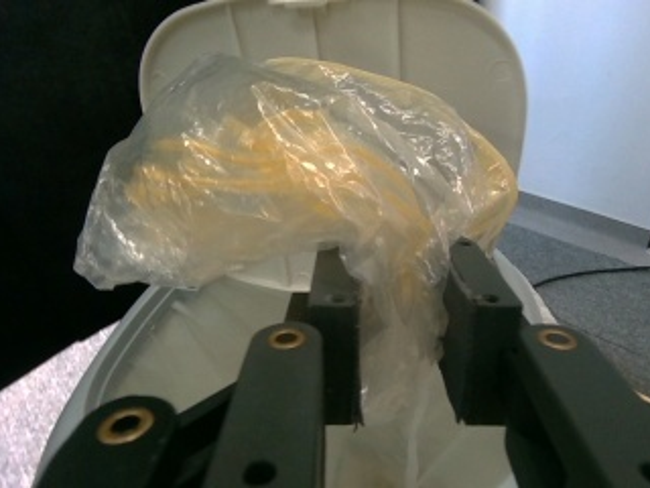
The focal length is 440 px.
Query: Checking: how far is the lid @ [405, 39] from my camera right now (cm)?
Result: It's roughly 17.1 cm from the lens.
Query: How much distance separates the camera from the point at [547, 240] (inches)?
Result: It's about 62.2 in away.
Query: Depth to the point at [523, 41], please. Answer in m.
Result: I'd estimate 1.428 m.
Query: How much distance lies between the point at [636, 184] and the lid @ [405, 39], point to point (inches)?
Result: approx 64.1 in
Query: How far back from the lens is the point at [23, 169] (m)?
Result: I'd say 0.926 m.
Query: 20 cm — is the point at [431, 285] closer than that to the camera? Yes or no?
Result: yes
